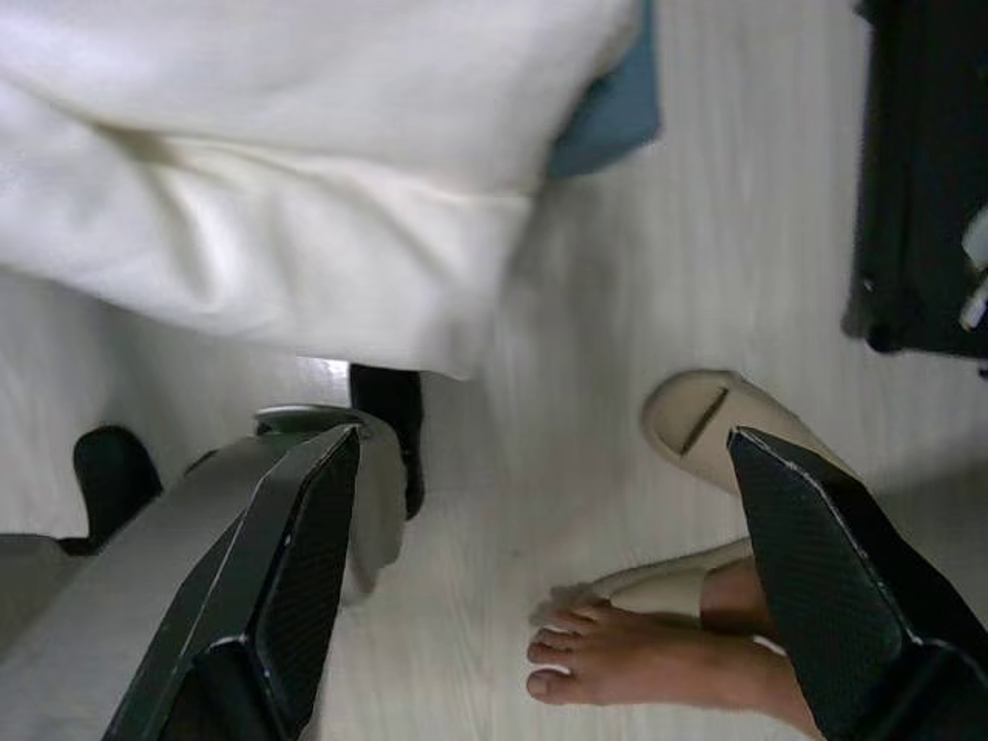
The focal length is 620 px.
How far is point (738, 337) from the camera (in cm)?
63.2
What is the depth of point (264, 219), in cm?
17.5
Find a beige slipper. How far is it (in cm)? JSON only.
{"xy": [667, 587], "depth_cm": 62.5}
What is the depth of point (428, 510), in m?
0.626
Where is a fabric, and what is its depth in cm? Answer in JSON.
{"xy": [303, 176], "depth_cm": 18.6}
